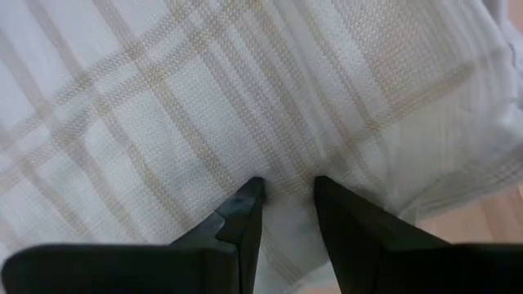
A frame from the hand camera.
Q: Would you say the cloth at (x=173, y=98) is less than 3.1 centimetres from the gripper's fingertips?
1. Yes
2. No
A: 2
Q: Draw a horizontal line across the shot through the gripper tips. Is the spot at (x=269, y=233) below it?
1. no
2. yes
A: 2
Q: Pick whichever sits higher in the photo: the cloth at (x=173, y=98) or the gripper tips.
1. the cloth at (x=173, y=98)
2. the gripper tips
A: 1
